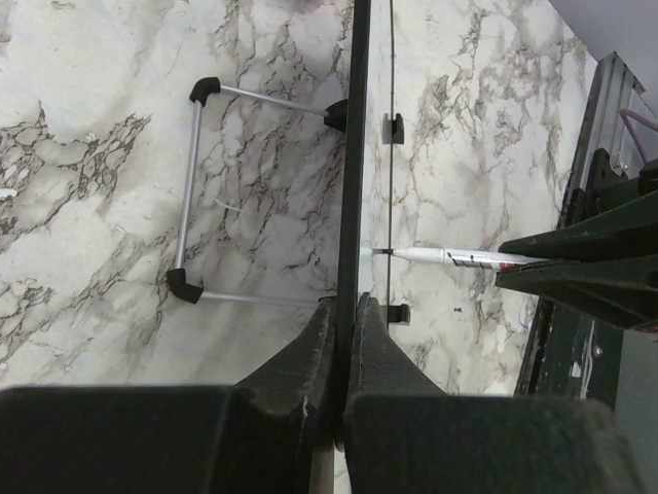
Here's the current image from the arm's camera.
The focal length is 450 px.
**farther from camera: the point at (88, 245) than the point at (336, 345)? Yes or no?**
yes

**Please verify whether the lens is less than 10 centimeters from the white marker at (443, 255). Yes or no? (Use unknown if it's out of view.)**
no

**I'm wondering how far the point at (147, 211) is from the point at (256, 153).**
around 8.8 centimeters

